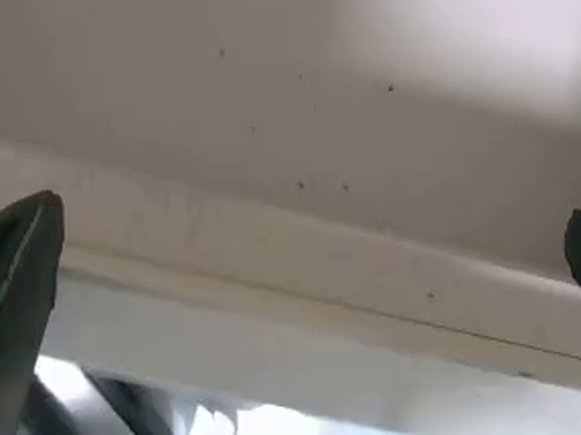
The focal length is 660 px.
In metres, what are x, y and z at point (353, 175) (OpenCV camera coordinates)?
(0.028, -0.019, 0.300)

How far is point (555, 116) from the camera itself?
0.30 m

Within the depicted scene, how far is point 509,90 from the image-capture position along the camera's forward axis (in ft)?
1.00

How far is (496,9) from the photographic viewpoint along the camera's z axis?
0.30 metres

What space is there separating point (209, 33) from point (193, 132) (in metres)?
0.04

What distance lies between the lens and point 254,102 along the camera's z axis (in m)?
0.30

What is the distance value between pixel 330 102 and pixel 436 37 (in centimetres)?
5.5

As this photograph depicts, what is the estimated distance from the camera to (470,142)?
30.4 centimetres

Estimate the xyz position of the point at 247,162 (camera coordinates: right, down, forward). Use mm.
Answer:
(-19, -24, 297)

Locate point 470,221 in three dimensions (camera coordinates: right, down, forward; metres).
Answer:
(0.082, 0.002, 0.303)

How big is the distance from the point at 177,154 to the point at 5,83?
8.0cm

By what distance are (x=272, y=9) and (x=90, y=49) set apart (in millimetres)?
82

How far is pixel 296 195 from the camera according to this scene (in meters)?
0.30

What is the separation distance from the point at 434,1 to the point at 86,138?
166 mm

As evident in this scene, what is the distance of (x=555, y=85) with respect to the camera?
0.30 meters

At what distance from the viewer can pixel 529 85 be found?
304mm

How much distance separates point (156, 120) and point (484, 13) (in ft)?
0.51

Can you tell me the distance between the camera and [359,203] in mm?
300
